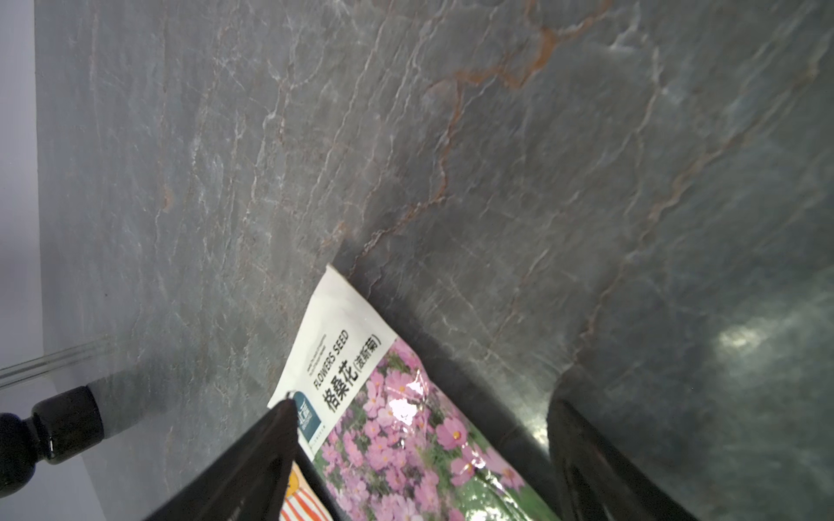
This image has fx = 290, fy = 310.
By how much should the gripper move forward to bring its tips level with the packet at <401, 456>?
0.4 in in the pointing direction.
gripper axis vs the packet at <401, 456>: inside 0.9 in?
No
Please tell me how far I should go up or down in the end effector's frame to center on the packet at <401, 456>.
It's 1.5 in down.
